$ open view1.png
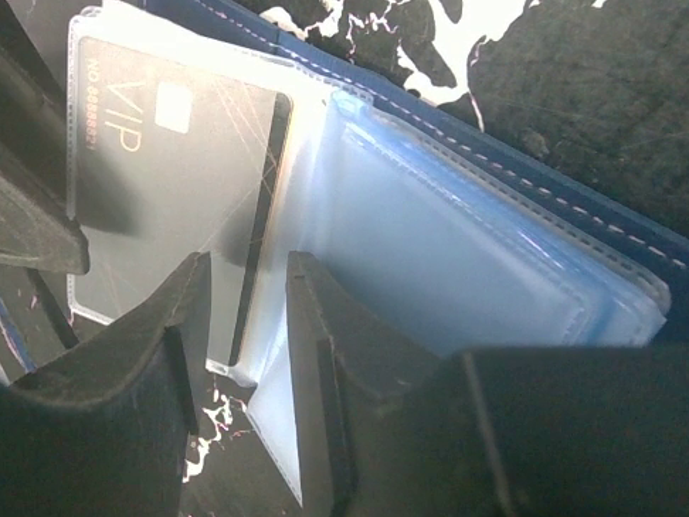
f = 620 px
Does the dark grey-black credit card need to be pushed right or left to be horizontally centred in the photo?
right
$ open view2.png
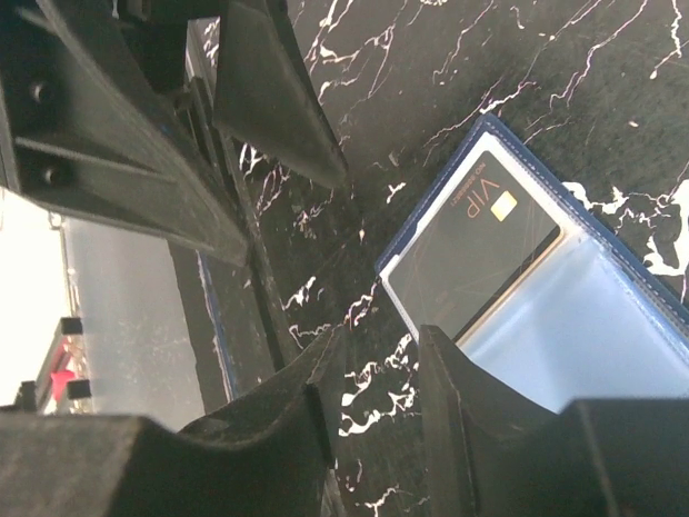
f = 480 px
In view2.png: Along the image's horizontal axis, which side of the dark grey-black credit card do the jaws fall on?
left
